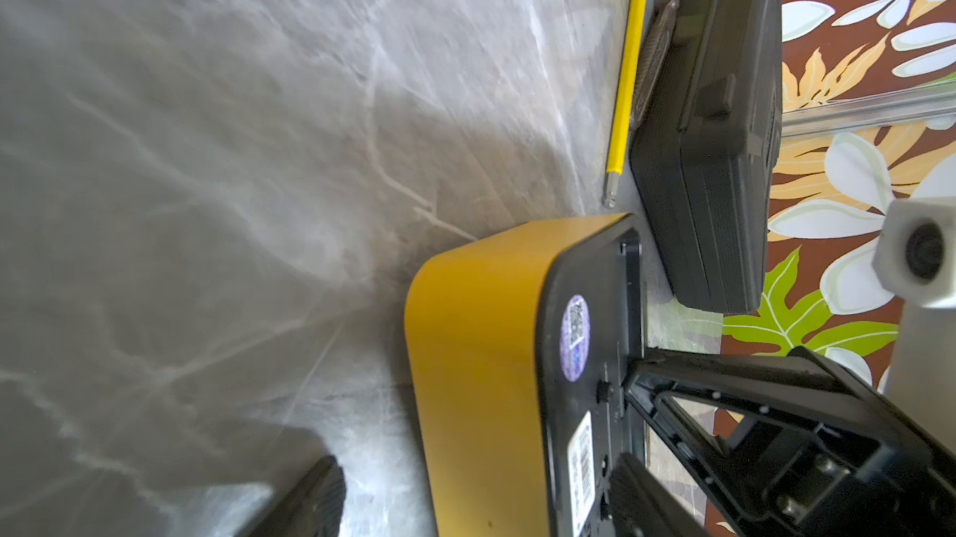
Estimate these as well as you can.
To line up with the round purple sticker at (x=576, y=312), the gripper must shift right.
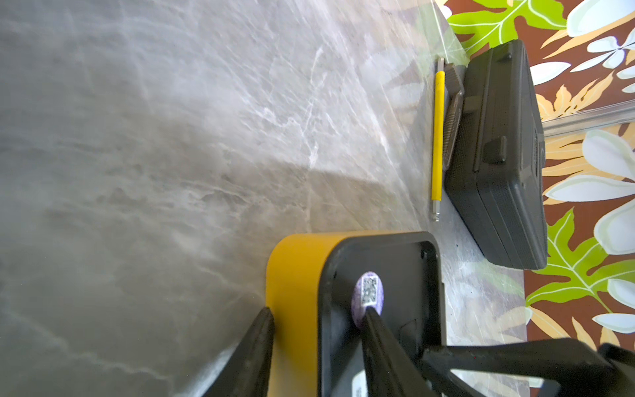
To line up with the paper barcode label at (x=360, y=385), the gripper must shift right.
